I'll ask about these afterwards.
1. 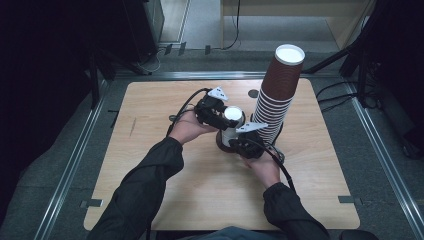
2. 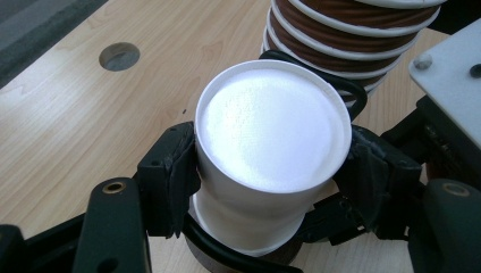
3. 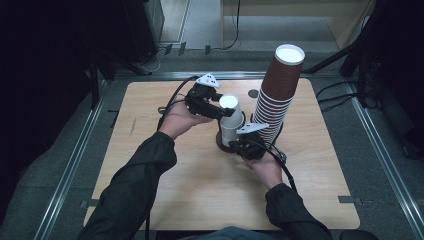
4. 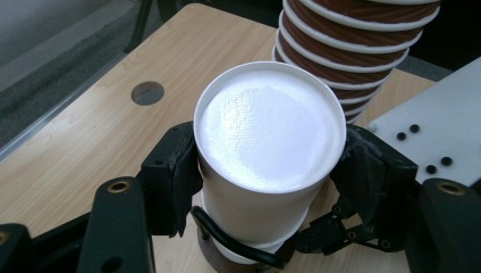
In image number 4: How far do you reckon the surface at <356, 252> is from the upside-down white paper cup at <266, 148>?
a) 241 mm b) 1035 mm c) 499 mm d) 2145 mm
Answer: a)
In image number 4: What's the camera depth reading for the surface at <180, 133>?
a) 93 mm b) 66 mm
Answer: a)
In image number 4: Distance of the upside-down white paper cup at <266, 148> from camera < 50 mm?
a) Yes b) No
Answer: b)
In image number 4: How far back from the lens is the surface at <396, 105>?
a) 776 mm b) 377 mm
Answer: b)
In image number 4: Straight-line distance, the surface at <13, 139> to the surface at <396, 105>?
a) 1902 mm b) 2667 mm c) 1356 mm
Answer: c)
